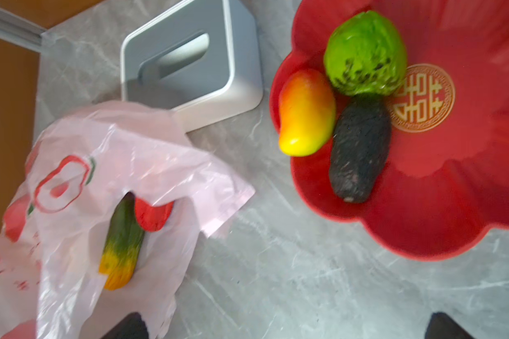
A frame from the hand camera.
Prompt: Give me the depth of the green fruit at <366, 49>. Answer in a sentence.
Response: Seen from the camera, the green fruit at <366, 49> lies at a depth of 21.6 cm.

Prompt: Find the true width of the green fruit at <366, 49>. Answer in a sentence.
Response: The width of the green fruit at <366, 49> is 6.6 cm.

